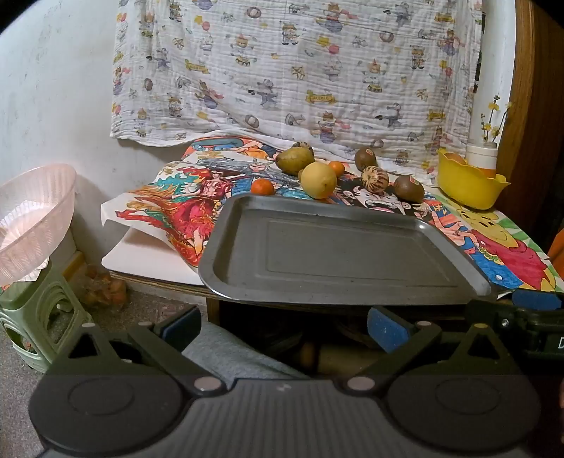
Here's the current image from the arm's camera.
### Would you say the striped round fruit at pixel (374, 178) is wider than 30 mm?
Yes.

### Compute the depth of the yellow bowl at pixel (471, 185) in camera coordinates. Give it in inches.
About 18.4 in from the camera.

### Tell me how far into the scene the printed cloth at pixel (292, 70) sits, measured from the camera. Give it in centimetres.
The depth is 49.8 cm.

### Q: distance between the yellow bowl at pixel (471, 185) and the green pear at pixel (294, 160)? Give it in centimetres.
Approximately 40.5 cm.

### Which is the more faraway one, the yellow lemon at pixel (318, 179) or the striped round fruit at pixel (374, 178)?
The more distant is the striped round fruit.

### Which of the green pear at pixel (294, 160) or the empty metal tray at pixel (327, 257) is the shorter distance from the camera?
The empty metal tray is closer to the camera.

